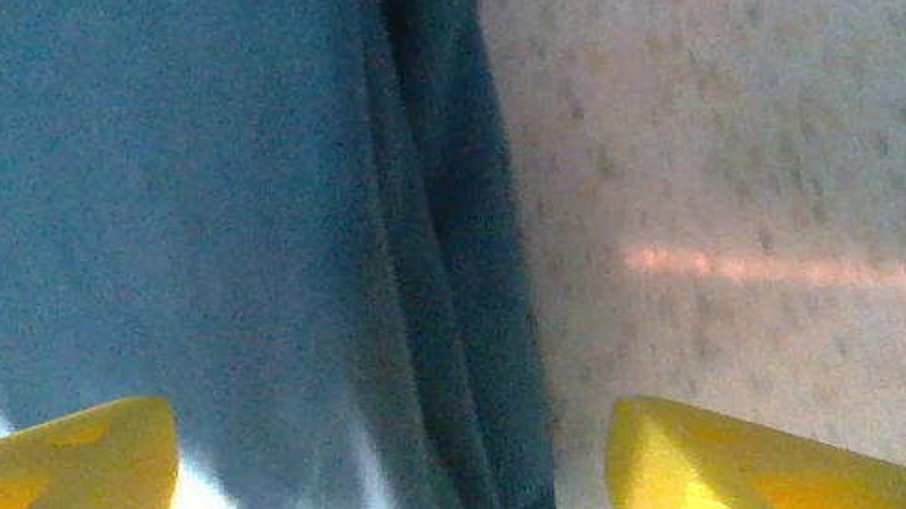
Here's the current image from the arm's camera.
(1) Does pointing the jaws straight at the blue cloth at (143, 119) require an upward or a downward shift in the gripper camera image? Answer in a sentence.
Solution: In the camera picture, the jaws need to travel toward the blue cloth by going up.
(2) How far does the blue cloth sit to either side of the jaws? Round it. Answer in a sentence.
Solution: To line the gripper up with the blue cloth, it needs to move 2 in left.
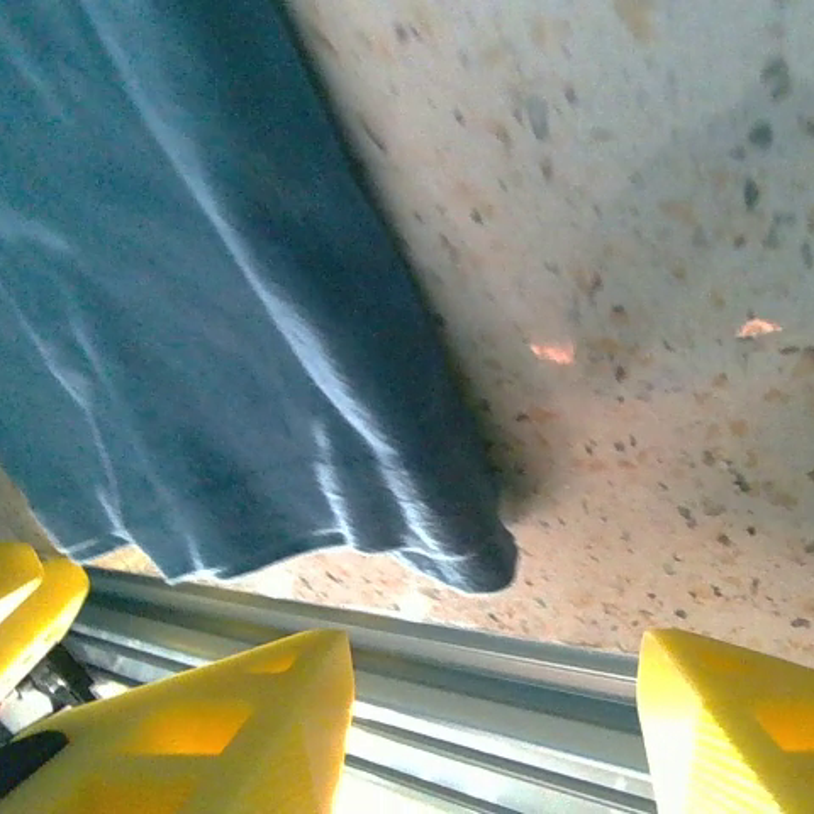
(3) Does pointing the jaws straight at the blue cloth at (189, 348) require an upward or a downward shift in the gripper camera image? Answer in a sentence.
Solution: In the camera picture, the jaws need to travel toward the blue cloth by going up.
